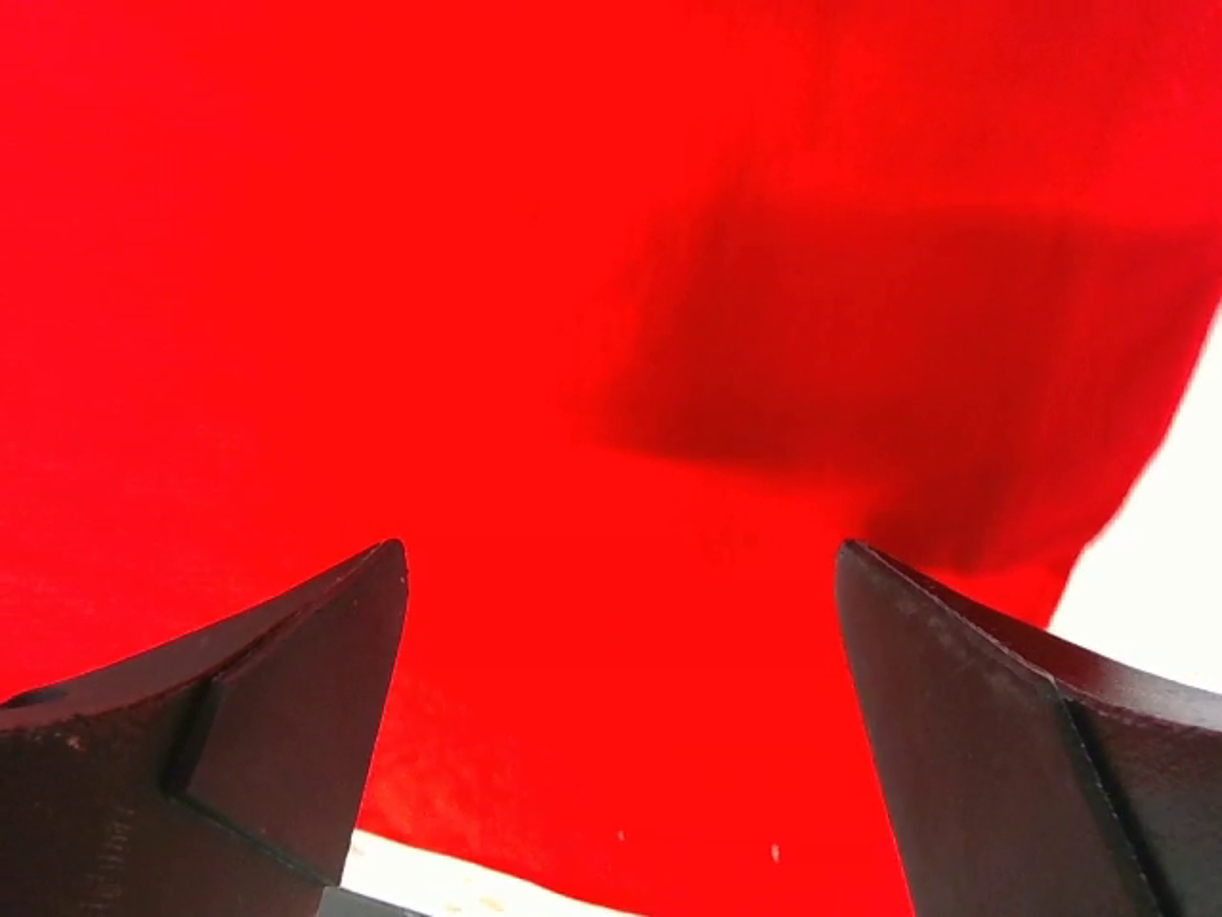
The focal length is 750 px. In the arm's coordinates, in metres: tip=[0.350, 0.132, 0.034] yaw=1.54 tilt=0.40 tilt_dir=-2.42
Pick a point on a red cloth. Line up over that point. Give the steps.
Red cloth: at (625, 304)
Spot straight below the gripper: (649, 494)
Error right in the image: about -0.005 m
Error up in the image: about 0.045 m
Image right, in the arm's axes = (cos(yaw), sin(yaw)) = (cos(1.54), sin(1.54)) = (0.031, 1.000)
Image up, in the arm's axes = (-sin(yaw), cos(yaw)) = (-1.000, 0.031)
Move = error right * image right + error up * image up = -0.005 * (0.031, 1.000) + 0.045 * (-1.000, 0.031) = (-0.045, -0.004) m
Target = tip + move = (0.350, 0.132) + (-0.045, -0.004) = (0.305, 0.128) m
Length of the move = sqrt((-0.045)^2 + (-0.004)^2) = 0.045 m
Lined up before moving (within 0.02 m)? 0.045 >= 0.02, so no
